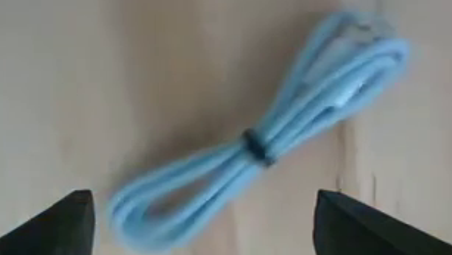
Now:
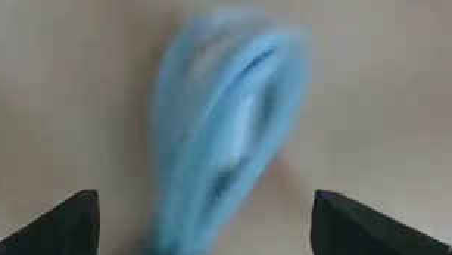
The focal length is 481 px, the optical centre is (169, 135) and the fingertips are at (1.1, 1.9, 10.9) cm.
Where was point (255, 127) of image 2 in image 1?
[355, 94]
